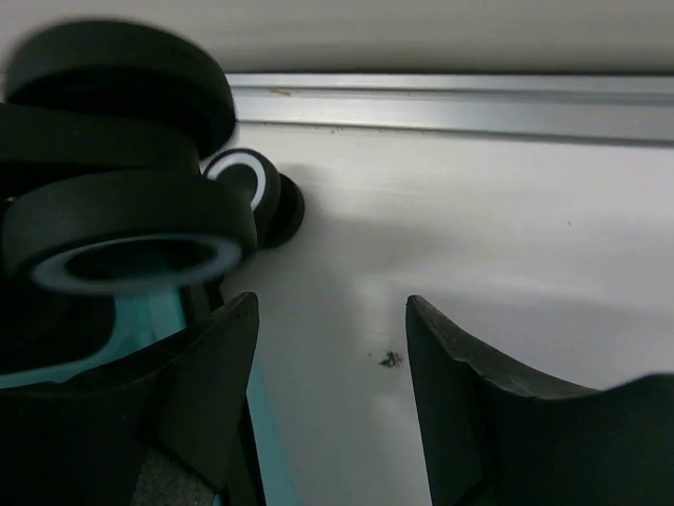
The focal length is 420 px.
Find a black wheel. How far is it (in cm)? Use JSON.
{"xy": [95, 67], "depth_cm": 9.0}
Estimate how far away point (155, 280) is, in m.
0.117
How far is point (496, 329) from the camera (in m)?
0.242
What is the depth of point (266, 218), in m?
0.245
